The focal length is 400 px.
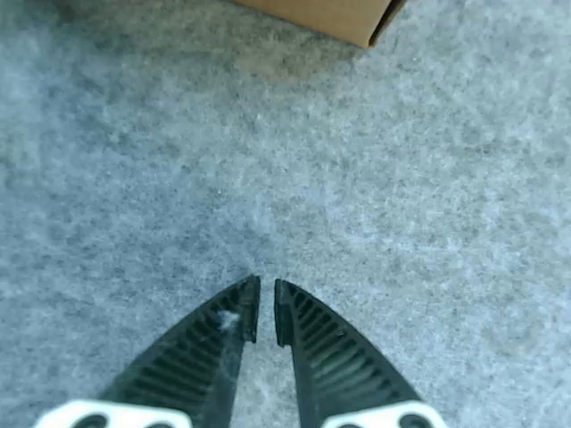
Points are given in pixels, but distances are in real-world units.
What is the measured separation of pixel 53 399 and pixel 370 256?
0.11m

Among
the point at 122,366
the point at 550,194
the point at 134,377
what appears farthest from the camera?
the point at 550,194

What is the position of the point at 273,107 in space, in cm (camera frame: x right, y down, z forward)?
(-0.8, -3.7, 13.9)

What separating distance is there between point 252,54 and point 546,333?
0.467 feet

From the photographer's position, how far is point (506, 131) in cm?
14.8

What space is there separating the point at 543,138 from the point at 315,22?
0.09 meters

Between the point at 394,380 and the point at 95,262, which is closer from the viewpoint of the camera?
the point at 394,380

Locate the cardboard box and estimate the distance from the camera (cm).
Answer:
(330,13), 13.4 cm

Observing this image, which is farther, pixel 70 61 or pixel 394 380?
pixel 70 61

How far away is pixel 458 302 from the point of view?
0.14m

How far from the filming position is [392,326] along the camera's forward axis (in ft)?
0.45

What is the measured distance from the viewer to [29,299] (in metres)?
0.12

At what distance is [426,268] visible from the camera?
0.14 m

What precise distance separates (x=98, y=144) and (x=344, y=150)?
8.2 cm

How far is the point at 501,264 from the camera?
0.469 ft

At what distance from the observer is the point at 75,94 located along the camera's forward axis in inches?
5.22

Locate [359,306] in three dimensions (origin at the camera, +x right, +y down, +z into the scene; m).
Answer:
(0.021, 0.031, 0.136)

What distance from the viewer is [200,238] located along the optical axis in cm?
13.2
